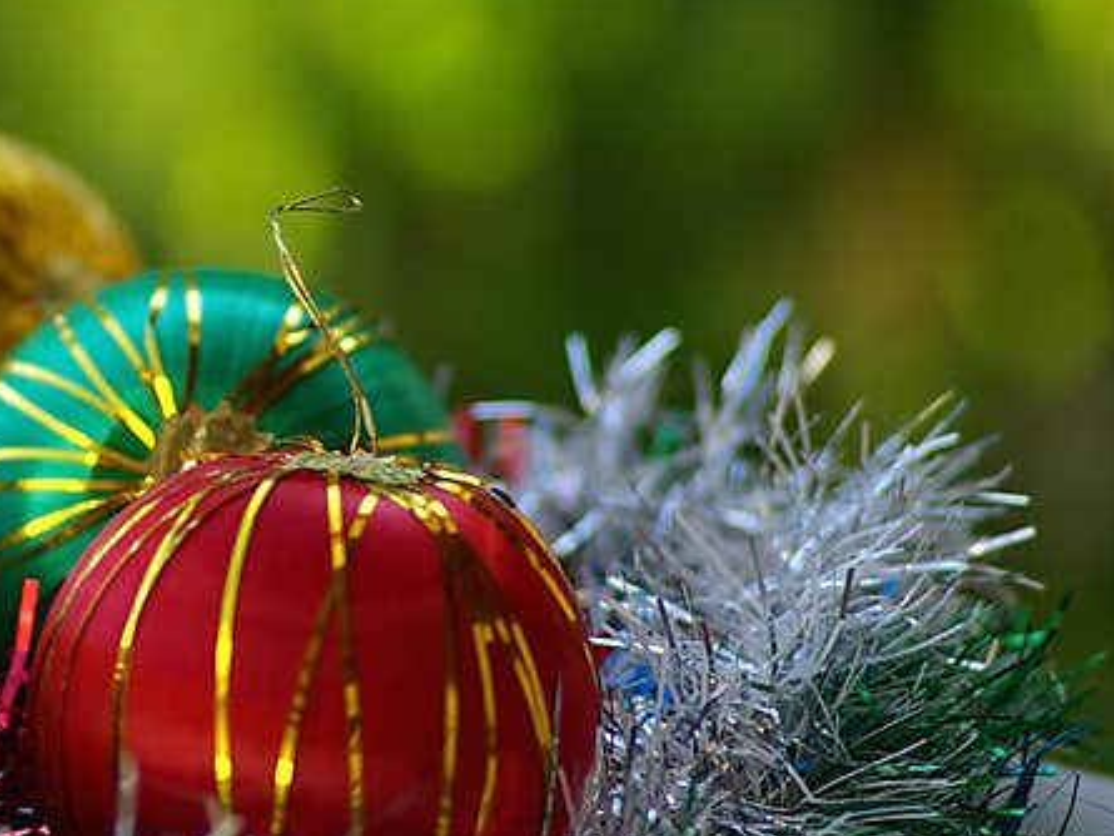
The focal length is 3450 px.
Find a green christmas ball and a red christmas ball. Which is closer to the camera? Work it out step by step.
Green christmas ball: pixel (156, 419), depth ≈ 40.7 cm
Red christmas ball: pixel (319, 674), depth ≈ 34.6 cm
Compare the depths: 34.6 < 40.7
Closer: red christmas ball
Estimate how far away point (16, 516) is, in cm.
41.2
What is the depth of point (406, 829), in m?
0.347
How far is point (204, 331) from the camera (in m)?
0.410
